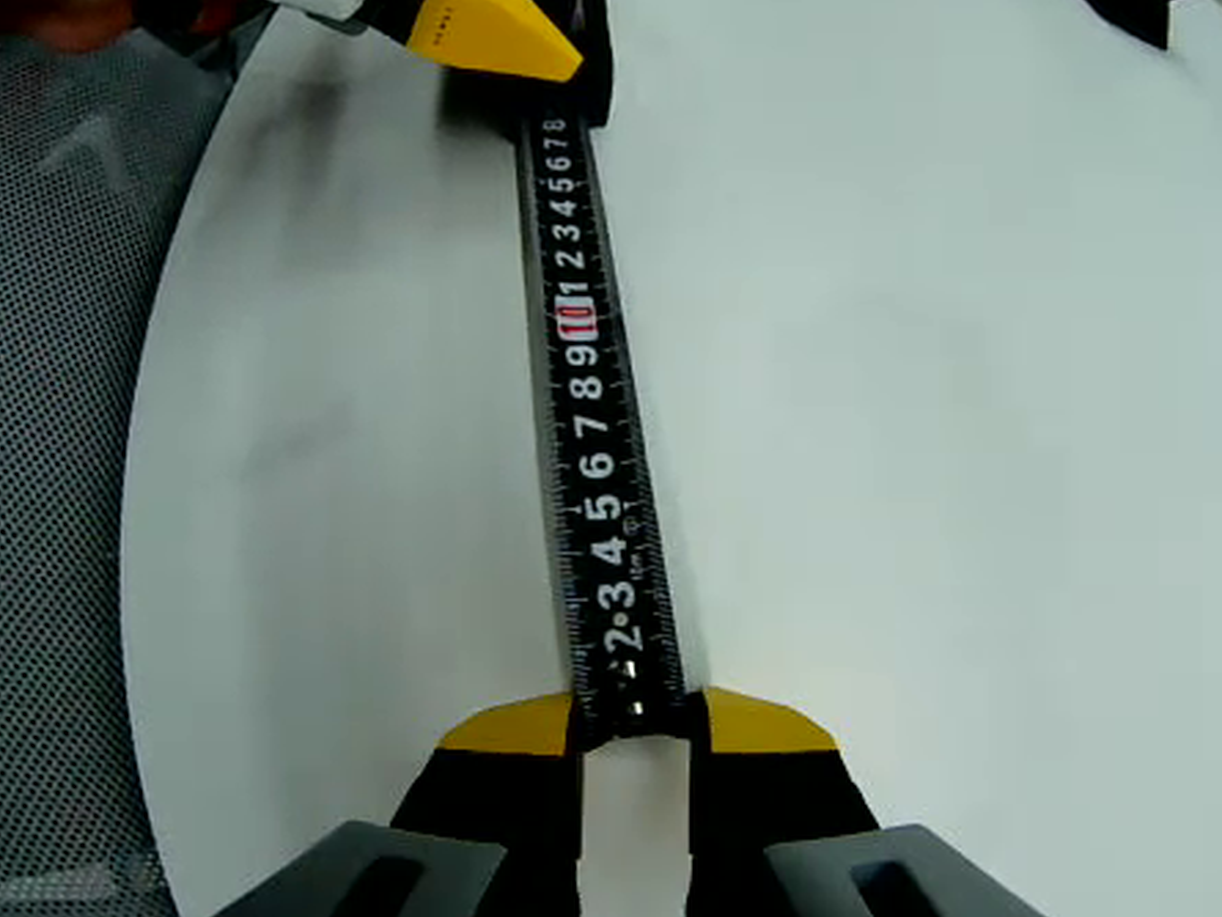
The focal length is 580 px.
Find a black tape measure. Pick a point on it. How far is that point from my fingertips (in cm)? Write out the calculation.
Where the fingertips would meet: at (654, 672), depth ≈ 12.5 cm
Black tape measure: at (627, 682), depth ≈ 10.5 cm
Ahead = object depth - fingertip depth = 10.5 - 12.5 = -2.0 cm
Right of the fingertips ≈ -0.6 cm
Down from the fingertips ≈ -0.8 cm
Total distance = √(ahead² + right² + down²) = √((-2.0)² + (-0.6)² + (-0.8)²) = 2.2 cm
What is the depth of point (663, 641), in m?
0.109
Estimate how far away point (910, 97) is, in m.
0.190
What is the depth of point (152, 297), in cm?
18.0
